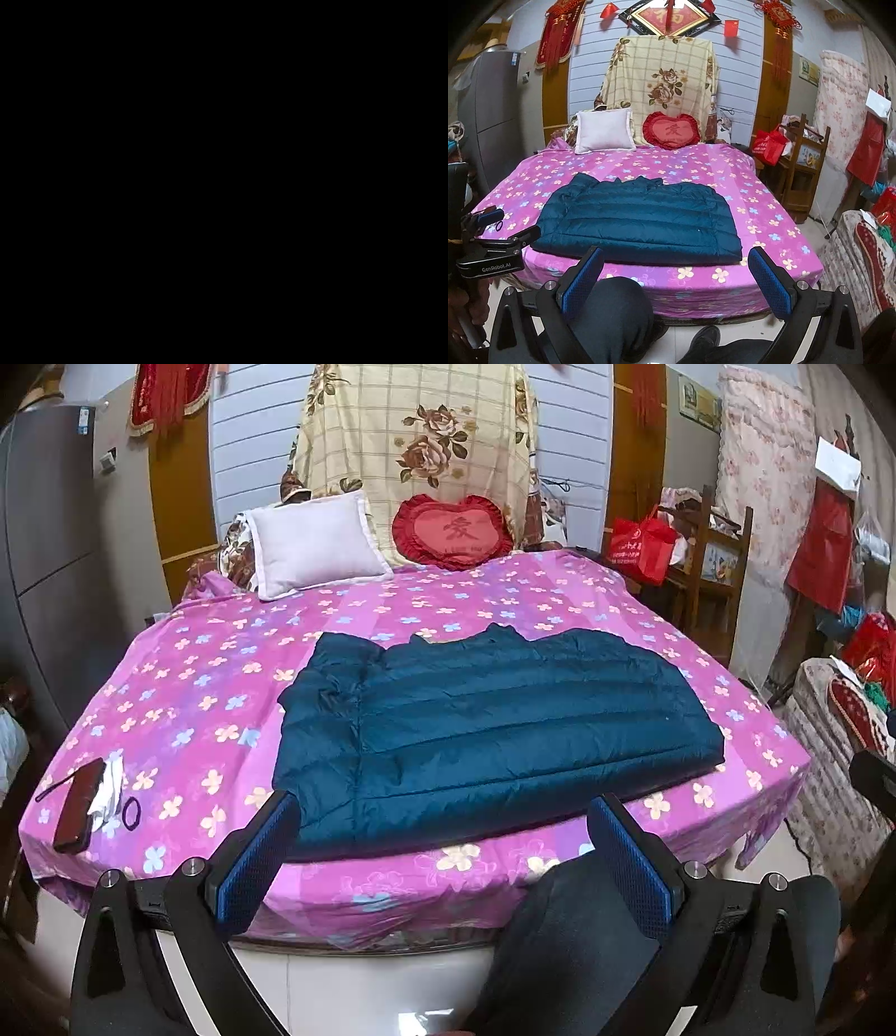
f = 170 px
point (769, 113) depth estimate: 125 cm
foreground pick, point (532, 187) vs point (731, 92): point (532, 187)
the wooden rack near (804, 168) range from camera: 107 cm
depth at point (687, 70): 105 cm
